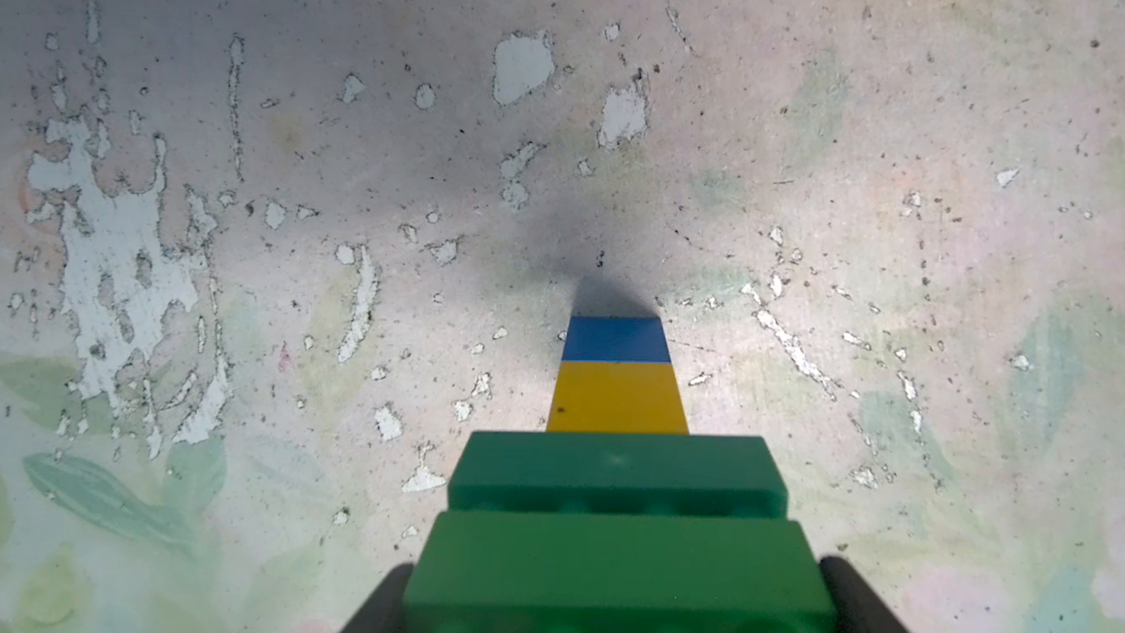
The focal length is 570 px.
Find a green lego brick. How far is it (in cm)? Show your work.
Position in the image: (565, 613)
Endpoints: (405, 614), (834, 614)
Apparent size = 834 - 405 = 429 px
Actual size ≈ 5.7 cm
Depth = focal length * actual size / apparent size = 570 * 5.7 / 429 = 7.6 cm
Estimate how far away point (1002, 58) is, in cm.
18.0
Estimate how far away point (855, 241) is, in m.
0.192
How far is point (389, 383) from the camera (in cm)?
20.2
